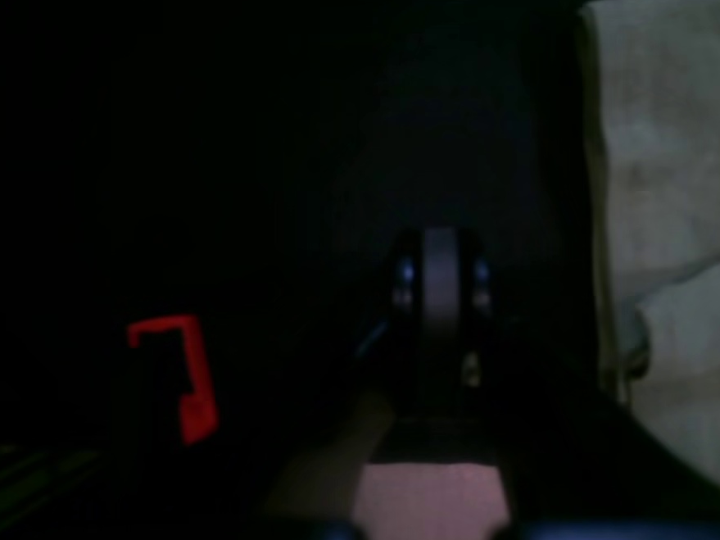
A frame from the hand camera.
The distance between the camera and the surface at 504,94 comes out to 6 inches.
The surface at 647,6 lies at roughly 5 inches from the camera.
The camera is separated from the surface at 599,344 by 6 inches.
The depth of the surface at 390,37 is 7 inches.
